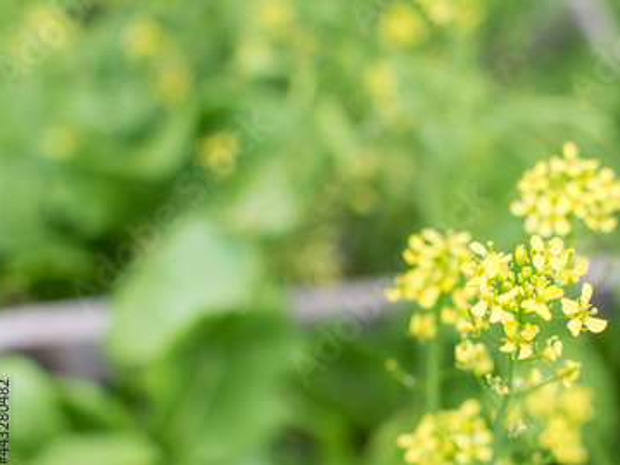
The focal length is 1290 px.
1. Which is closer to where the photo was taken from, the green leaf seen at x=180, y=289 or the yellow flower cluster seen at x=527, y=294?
the yellow flower cluster
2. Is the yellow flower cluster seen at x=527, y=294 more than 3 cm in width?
yes
